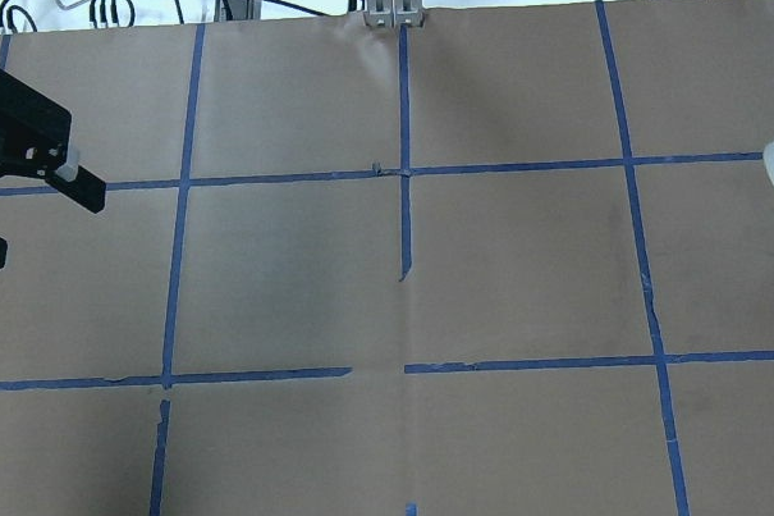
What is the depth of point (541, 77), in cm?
103.1
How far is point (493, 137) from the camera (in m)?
0.99
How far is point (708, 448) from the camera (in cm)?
83.4
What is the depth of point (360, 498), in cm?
83.2
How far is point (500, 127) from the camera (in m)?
1.00
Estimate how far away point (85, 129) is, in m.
1.03
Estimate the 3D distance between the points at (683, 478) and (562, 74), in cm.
49.4
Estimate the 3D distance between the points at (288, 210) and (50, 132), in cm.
50.6
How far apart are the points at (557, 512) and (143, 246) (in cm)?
51.3
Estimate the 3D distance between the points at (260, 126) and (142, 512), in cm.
46.3
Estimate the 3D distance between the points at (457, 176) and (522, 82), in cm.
15.1
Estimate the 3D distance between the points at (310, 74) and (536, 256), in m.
0.35
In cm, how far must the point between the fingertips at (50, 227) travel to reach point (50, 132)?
9.3
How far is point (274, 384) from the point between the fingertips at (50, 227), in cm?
35.7
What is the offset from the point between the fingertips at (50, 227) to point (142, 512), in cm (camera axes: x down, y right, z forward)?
21.7, -2.1, 28.3
